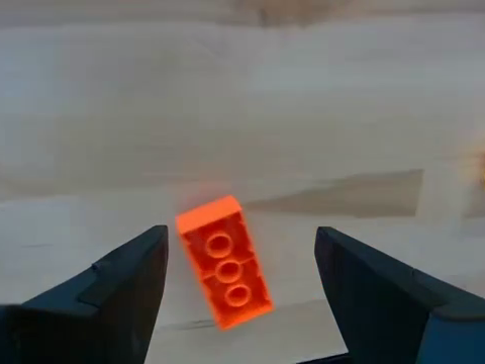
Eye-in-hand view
move needed by the fingertips to reach the red-orange block at (225, 265), gripper frame
Measure in meters. Roughly is fine. left 0.01, then down 0.04, then forward 0.05
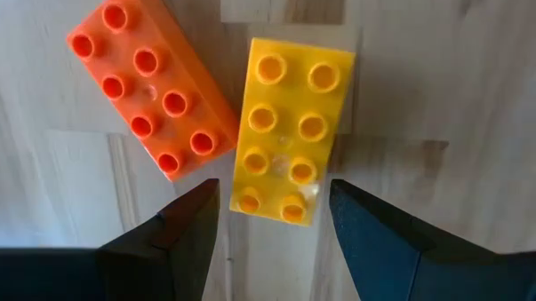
move needed by the fingertips to reach the yellow brick at (293, 130), gripper frame
Measure in meters. Roughly is fine. right 0.00, then up 0.03, then back 0.01
